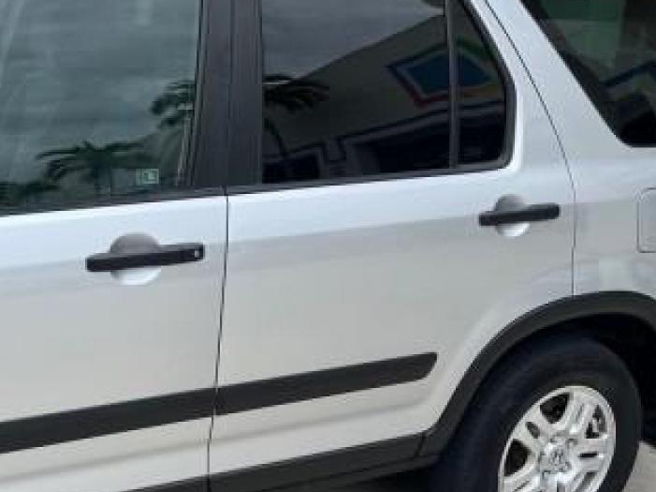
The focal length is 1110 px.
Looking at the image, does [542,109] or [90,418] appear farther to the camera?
[542,109]

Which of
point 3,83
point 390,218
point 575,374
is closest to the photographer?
point 3,83

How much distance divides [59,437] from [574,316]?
1.61 m

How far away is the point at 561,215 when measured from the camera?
323 centimetres

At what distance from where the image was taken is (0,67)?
2421mm

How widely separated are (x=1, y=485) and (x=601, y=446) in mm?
1979

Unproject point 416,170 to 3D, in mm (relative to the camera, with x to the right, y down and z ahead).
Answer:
(235, -204, 3003)

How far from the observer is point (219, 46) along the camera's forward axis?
2676 millimetres

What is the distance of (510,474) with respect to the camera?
3.49m

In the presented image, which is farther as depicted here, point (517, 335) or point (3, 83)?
point (517, 335)

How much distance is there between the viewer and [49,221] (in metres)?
2.39

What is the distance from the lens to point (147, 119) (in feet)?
8.53

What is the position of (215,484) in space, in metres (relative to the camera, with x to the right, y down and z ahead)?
(-0.29, 0.61, 2.82)

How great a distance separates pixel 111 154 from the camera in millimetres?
2539

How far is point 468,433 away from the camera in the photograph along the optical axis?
3.36 m

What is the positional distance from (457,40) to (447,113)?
215 millimetres

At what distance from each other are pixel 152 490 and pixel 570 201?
1435 millimetres

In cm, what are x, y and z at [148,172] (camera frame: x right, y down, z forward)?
(-42, -17, 258)

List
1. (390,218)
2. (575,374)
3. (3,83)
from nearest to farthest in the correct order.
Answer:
(3,83)
(390,218)
(575,374)

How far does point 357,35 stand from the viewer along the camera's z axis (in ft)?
9.67

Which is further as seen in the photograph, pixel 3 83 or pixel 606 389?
pixel 606 389

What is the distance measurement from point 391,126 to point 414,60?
0.68ft

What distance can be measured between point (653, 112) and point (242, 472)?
67.0 inches
